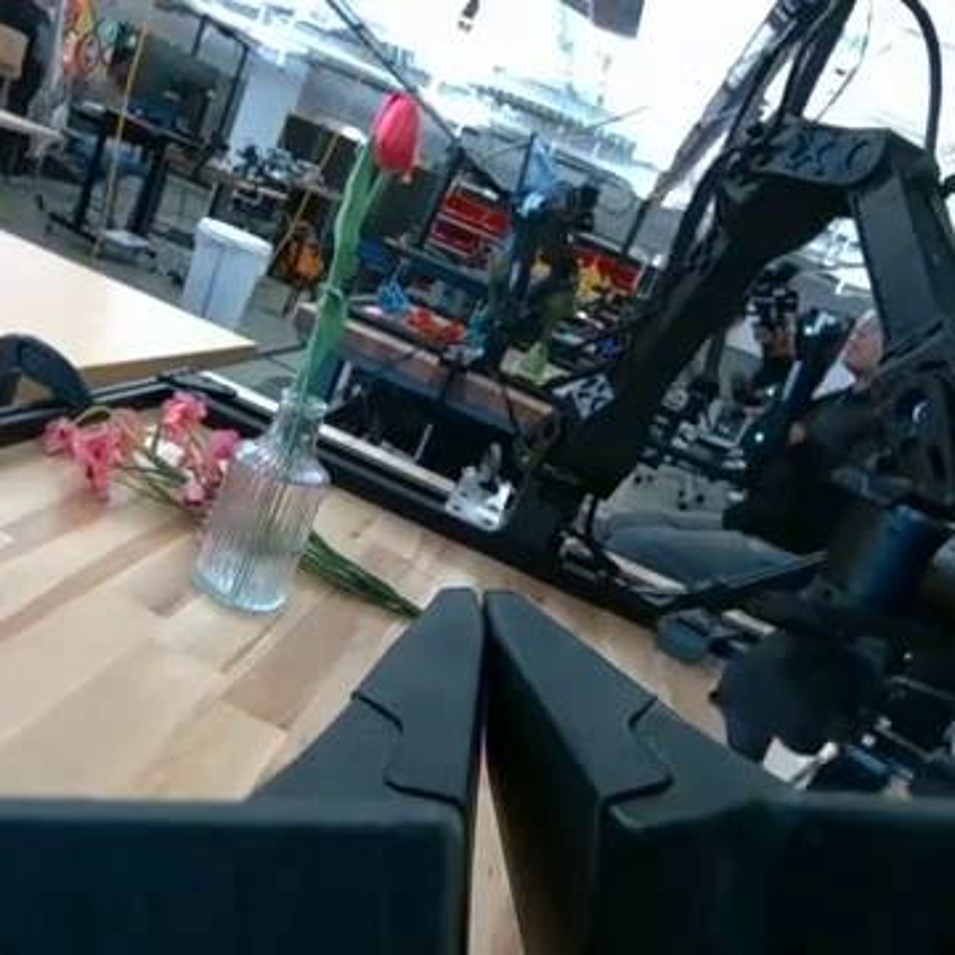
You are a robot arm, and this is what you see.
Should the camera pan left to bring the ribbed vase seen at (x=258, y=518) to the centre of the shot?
yes
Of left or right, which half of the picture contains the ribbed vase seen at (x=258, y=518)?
left
